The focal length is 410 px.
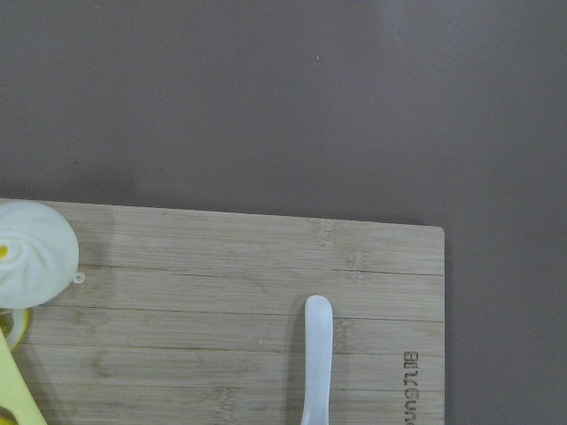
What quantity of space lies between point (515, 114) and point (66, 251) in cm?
32.9

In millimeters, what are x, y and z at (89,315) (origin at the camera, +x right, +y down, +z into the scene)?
(-117, 61, 248)

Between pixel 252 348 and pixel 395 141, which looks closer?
pixel 252 348

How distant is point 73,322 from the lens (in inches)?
9.71

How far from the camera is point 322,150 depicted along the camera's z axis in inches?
11.64

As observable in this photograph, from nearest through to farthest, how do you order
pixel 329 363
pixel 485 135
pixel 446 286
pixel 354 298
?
pixel 329 363, pixel 354 298, pixel 446 286, pixel 485 135

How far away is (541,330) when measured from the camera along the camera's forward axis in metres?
0.30

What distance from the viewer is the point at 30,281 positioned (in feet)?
0.71

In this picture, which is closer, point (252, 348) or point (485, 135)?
point (252, 348)

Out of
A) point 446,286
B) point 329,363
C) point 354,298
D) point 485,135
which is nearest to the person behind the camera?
point 329,363

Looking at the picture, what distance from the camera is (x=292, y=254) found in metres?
0.27

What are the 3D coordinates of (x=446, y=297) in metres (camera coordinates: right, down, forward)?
(0.116, 0.059, 0.292)

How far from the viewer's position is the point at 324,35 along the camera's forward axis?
308 millimetres

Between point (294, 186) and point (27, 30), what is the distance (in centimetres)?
21.1

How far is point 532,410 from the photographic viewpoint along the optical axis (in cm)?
28.8

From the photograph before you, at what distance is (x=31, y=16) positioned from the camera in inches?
11.07

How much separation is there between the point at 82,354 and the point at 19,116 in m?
0.16

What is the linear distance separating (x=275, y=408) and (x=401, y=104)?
230 mm

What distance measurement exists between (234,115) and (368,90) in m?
0.10

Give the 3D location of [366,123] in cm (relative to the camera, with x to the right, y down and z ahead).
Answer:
(6.1, -6.7, 30.3)

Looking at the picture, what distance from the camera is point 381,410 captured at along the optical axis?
265mm

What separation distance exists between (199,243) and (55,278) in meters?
0.08
